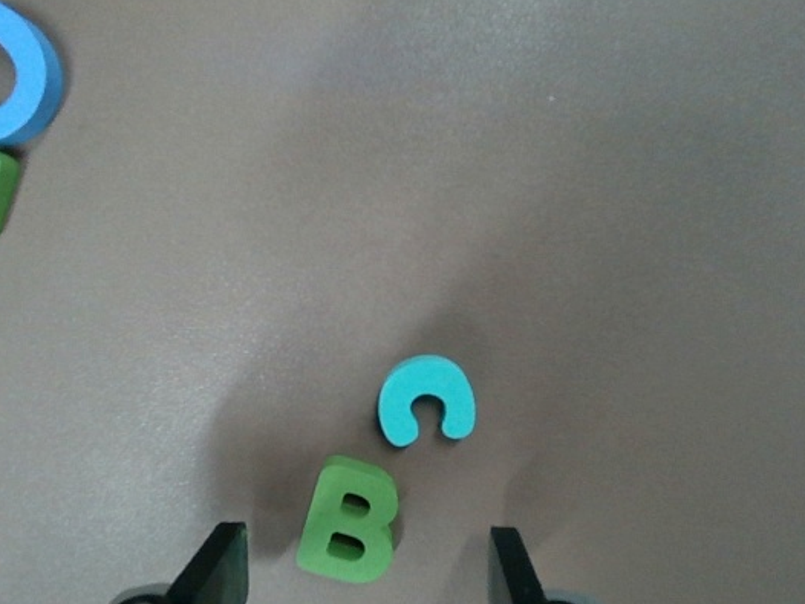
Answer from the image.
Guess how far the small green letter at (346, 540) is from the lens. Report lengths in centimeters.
16.2 centimetres.
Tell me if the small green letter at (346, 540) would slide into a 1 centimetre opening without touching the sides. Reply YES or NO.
NO
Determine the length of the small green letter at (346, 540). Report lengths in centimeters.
My estimate is 3.2 centimetres.
